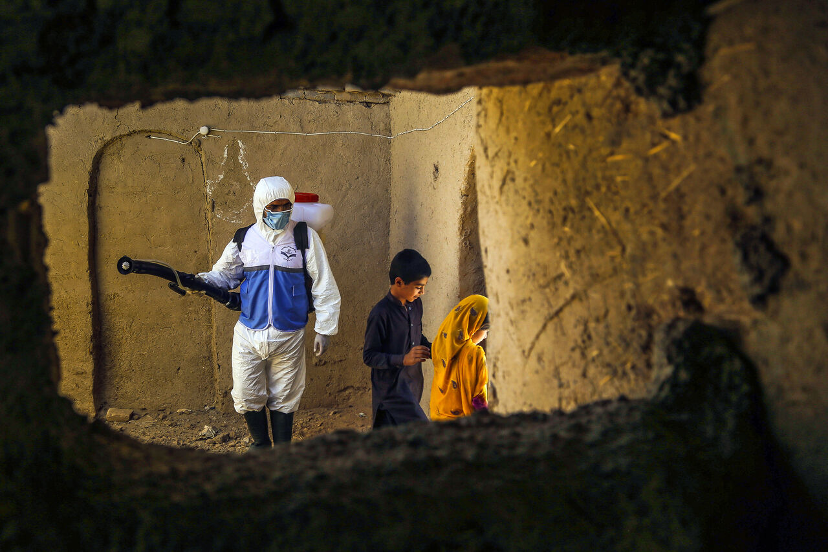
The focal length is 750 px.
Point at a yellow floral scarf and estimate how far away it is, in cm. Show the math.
Pixel: (460, 362)
Endpoints: (451, 418), (468, 297)
Span in the image = √((468 − 451)² + (418 − 297)²) = 122 px
Actual span ≈ 65.7 cm
Distance from the camera = focal length × actual span / span in the image = 750 × 65.7 / 122 = 403.9 cm
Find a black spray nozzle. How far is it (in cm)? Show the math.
Pixel: (180, 278)
Endpoints: (118, 260), (240, 301)
Span in the image = √((240 − 118)² + (301 − 260)²) = 129 px
Actual span ≈ 79.5 cm
Distance from the camera = focal length × actual span / span in the image = 750 × 79.5 / 129 = 462.2 cm
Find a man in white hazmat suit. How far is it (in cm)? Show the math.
Pixel: (273, 310)
Endpoints: (268, 445), (278, 176)
Span in the image = √((278 − 268)² + (445 − 176)²) = 269 px
Actual span ≈ 173.1 cm
Distance from the camera = focal length × actual span / span in the image = 750 × 173.1 / 269 = 482.6 cm
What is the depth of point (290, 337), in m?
4.823
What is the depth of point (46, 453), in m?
1.961
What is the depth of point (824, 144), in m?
2.024
